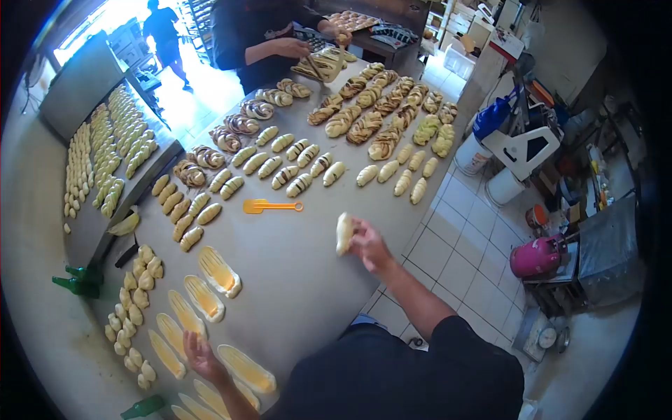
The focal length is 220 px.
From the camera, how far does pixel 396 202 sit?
66.1cm

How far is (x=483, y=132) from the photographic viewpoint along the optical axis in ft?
4.07

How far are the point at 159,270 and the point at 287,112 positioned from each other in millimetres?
792

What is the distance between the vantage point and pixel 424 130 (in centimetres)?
72.2

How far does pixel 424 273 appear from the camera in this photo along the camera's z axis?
138.7cm

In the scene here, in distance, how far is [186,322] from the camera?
501 millimetres

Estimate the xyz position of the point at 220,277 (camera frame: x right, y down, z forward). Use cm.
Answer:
(-30.8, 19.8, 56.7)

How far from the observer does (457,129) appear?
740mm

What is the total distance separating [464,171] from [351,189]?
5.135ft

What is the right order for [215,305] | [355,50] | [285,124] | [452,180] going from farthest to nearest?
[452,180], [355,50], [285,124], [215,305]

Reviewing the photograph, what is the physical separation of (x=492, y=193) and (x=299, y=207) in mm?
1898

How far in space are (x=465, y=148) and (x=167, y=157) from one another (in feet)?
6.96

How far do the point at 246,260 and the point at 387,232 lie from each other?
42.3cm

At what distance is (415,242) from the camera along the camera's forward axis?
143.9 centimetres

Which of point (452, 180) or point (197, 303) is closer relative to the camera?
point (197, 303)

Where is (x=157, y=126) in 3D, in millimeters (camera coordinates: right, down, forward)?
(-813, -414, 752)

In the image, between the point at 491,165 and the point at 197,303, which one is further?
the point at 491,165

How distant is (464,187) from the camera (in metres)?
1.61

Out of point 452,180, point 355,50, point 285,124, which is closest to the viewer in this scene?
point 285,124

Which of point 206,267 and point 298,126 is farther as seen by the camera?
point 298,126

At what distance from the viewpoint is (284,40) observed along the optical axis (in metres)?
0.55

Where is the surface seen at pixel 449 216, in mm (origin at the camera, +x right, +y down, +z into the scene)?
(1026, 37, 1540)

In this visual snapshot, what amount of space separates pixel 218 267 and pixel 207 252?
0.219 ft
